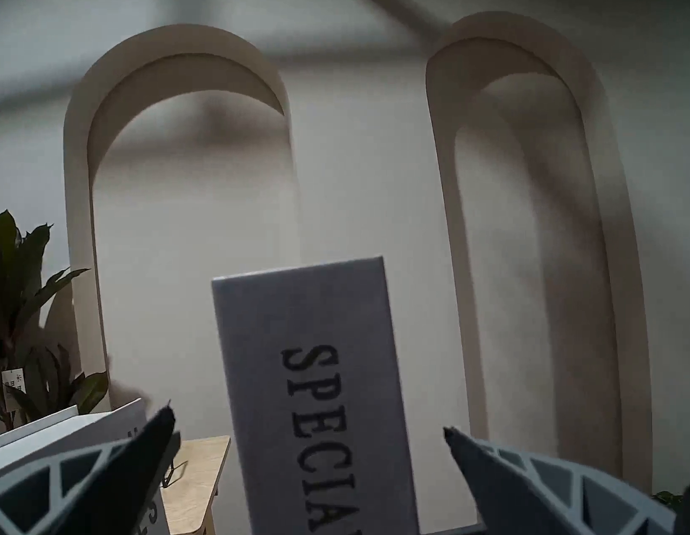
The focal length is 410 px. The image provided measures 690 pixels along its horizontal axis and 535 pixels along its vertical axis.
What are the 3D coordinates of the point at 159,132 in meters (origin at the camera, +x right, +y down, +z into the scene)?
(-0.709, -0.535, 1.553)

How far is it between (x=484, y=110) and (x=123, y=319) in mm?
1674

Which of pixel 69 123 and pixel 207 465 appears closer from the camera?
pixel 207 465

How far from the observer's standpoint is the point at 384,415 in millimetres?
91

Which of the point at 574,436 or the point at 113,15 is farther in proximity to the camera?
the point at 574,436

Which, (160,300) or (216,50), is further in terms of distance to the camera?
(216,50)

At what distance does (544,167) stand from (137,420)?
1889 millimetres

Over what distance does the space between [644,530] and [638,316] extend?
6.143 feet

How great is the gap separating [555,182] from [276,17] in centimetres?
128.7

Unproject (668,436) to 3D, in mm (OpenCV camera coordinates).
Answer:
(1338, 654, 1476)

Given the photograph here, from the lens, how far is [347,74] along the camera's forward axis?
58.55 inches

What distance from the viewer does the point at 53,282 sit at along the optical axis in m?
1.099

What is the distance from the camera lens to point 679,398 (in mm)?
1504

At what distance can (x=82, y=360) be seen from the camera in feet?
4.073

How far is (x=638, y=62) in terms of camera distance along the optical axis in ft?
5.582

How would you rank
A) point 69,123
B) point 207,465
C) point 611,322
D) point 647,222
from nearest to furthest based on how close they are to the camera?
1. point 207,465
2. point 69,123
3. point 647,222
4. point 611,322

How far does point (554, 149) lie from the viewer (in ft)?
5.820

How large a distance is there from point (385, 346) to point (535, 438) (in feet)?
5.961

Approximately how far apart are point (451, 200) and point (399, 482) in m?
1.673

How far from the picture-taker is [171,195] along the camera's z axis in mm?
1527

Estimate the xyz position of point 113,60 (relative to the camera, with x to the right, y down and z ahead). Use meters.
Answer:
(-0.844, -0.786, 1.428)

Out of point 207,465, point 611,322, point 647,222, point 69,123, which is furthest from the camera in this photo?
point 611,322

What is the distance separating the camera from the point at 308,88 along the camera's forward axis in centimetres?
146.1
